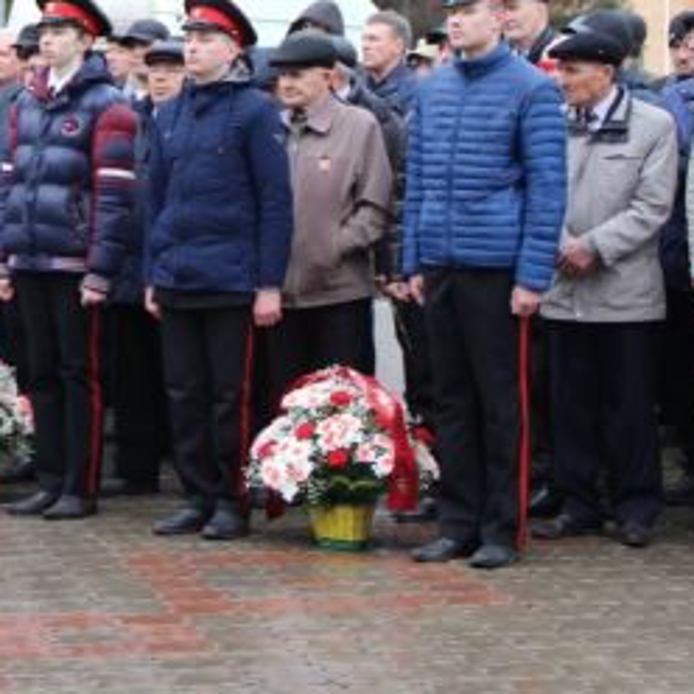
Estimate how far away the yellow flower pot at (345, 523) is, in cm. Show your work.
Edge pixels: (308, 526), (373, 526)
Real size ≈ 26.0 cm
Size in the image = 373 − 308 = 65 px
Focal length ≈ 2440 px
Depth = focal length × real size ÷ size in the image = 2440 × 26.0 ÷ 65 = 976.0 cm
